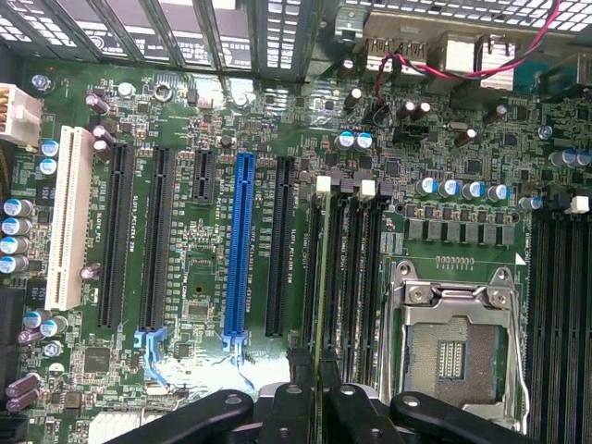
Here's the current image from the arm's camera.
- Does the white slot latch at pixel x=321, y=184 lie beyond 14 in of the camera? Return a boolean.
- false
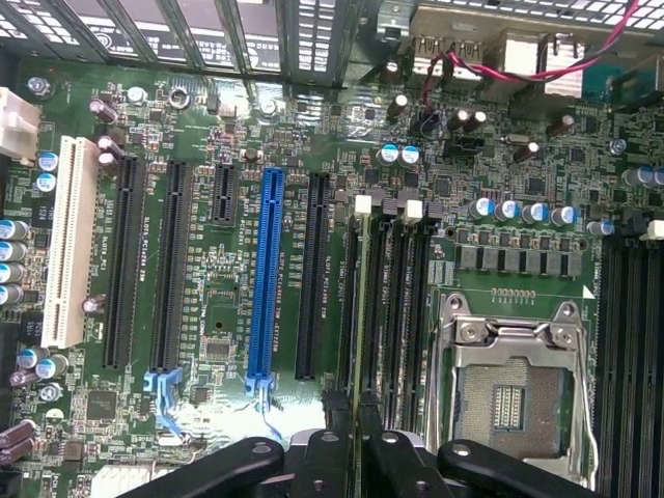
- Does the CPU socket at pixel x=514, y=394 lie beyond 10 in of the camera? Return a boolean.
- false
